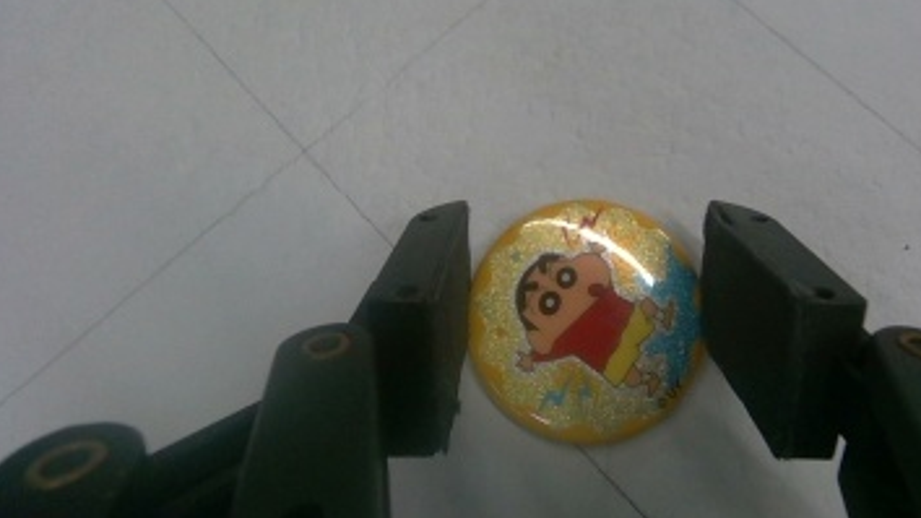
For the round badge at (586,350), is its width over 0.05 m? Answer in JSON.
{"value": false}
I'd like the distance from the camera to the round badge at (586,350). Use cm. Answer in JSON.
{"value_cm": 8.5}
